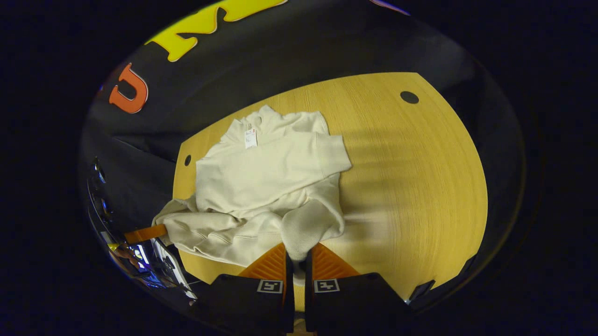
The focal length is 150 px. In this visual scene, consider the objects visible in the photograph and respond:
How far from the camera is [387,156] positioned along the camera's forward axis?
11.03 inches

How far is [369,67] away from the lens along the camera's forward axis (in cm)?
33.2

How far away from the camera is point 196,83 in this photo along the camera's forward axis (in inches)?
11.90

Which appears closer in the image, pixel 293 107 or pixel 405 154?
pixel 405 154

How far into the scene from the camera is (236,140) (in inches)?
16.62

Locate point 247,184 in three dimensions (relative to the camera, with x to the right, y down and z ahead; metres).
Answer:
(-0.124, 0.035, 0.339)

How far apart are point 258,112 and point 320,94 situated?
20.4cm

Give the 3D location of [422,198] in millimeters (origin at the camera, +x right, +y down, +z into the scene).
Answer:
(254, 63, 230)

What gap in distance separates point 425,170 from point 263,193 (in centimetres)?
36.3

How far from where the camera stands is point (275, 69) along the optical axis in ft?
1.101

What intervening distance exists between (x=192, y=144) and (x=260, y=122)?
39.0 cm

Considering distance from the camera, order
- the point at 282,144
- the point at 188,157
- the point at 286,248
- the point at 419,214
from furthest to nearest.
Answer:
the point at 188,157
the point at 282,144
the point at 419,214
the point at 286,248

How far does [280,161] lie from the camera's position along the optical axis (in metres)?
0.329

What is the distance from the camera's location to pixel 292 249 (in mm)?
109

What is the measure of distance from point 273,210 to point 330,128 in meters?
0.252

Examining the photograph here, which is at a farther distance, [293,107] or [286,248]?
[293,107]

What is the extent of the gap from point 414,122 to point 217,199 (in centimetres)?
55.8

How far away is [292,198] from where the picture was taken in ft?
0.954

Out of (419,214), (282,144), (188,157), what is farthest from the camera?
(188,157)

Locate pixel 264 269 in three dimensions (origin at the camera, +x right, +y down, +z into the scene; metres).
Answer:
(-0.026, 0.080, 0.084)

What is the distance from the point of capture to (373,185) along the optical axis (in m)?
0.274

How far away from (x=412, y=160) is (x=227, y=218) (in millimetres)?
450

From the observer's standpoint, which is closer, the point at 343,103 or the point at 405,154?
the point at 405,154
